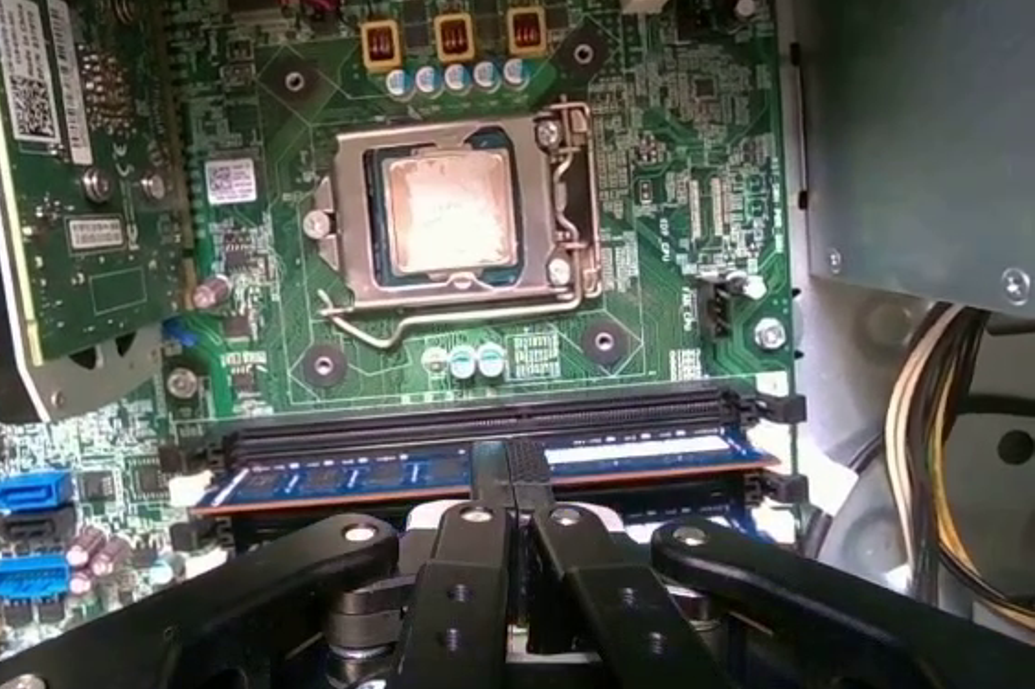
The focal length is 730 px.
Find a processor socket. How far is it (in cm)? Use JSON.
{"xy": [469, 217], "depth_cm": 18.6}
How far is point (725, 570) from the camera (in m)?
0.103
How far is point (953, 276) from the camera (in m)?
0.139
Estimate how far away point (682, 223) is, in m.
0.190
